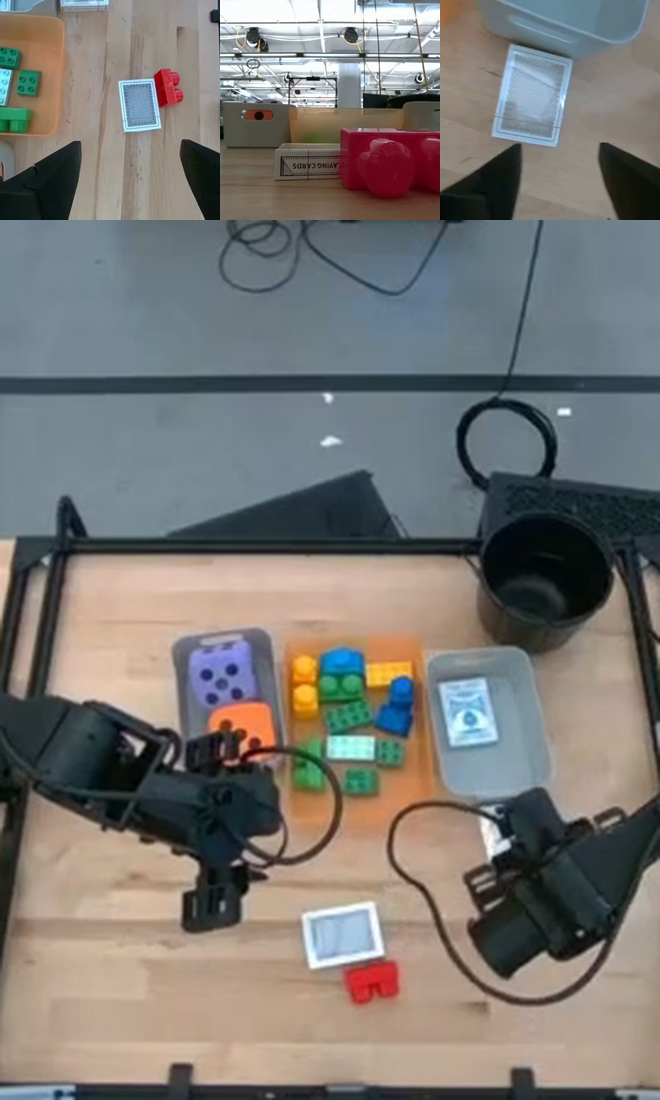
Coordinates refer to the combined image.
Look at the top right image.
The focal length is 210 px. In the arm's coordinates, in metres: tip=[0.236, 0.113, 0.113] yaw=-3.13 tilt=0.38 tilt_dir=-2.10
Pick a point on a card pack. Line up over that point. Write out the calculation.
Card pack: at (533, 101)
Where the gripper would land: (527, 128)
Offset right in the picture ≈ 0.007 m
Offset up in the picture ≈ 0.031 m
Picture right, in the arm's axes = (cos(yaw), sin(yaw)) = (cos(-3.13), sin(-3.13)) = (-1.000, -0.012)
Picture up, in the arm's axes = (-sin(yaw), cos(yaw)) = (0.012, -1.000)
Move = offset right × picture right + offset up × picture up = 0.007 × (-1.000, -0.012) + 0.031 × (0.012, -1.000) = (-0.007, -0.031) m
Target = tip + move = (0.236, 0.113) + (-0.007, -0.031) = (0.229, 0.082) m
Length of the move = √((-0.007)² + (-0.031)²) = 0.032 m
Lined up to begin with (within 0.02 m)? 0.032 ≥ 0.02, so no
